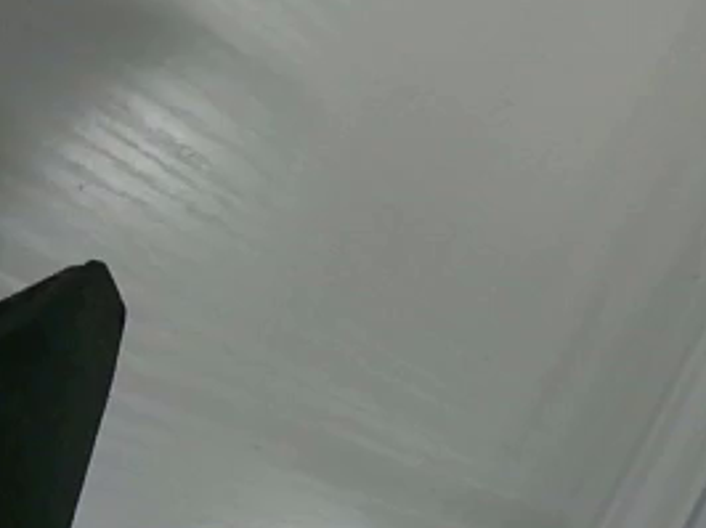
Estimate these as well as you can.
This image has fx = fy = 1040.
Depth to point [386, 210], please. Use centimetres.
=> 21.1 centimetres.
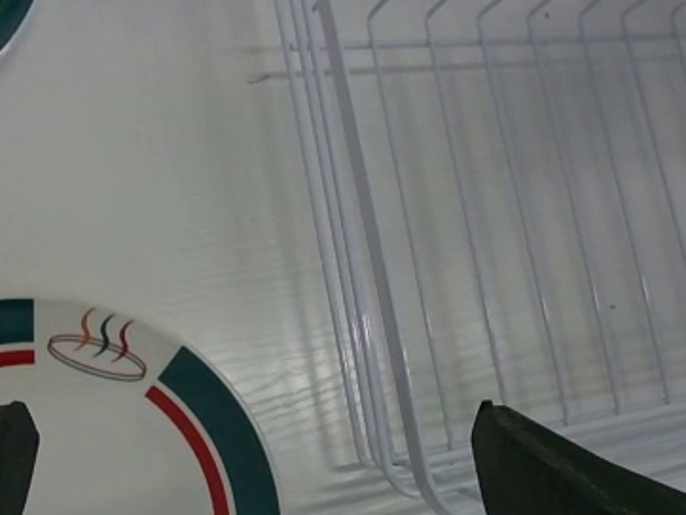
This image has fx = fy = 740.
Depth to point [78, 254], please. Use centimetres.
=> 31.5 centimetres.
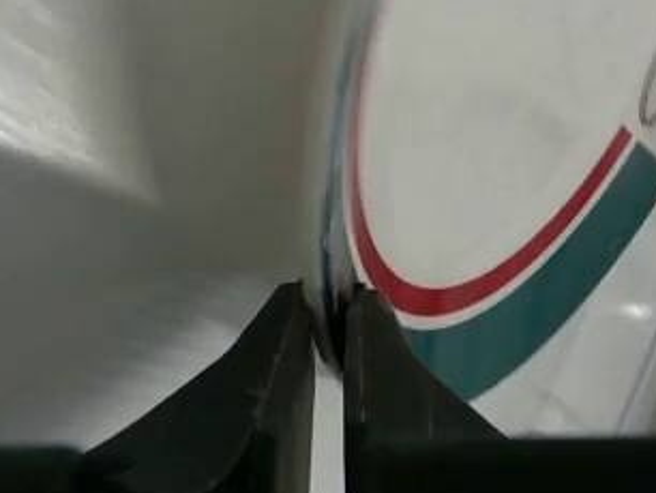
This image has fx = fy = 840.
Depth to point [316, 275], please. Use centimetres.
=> 15.6 centimetres.
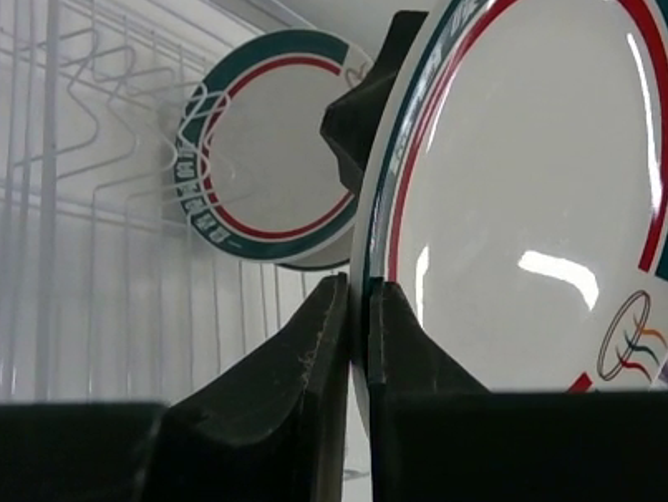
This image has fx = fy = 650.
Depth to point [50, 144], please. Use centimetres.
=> 46.9 centimetres.
